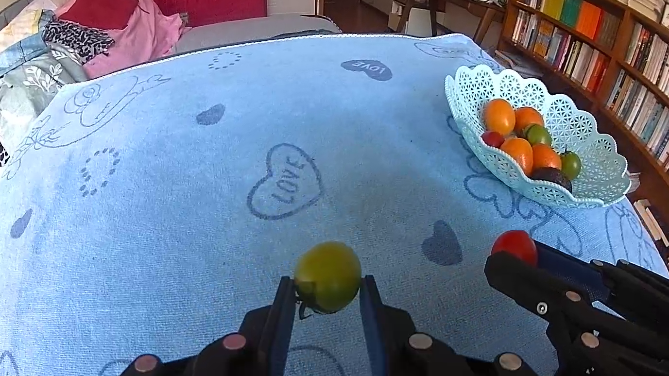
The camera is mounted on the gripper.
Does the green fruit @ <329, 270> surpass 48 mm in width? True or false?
false
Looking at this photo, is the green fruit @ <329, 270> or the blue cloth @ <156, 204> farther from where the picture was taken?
blue cloth
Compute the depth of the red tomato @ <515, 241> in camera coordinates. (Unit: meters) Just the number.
0.125
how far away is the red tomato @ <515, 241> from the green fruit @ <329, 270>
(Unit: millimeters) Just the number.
92
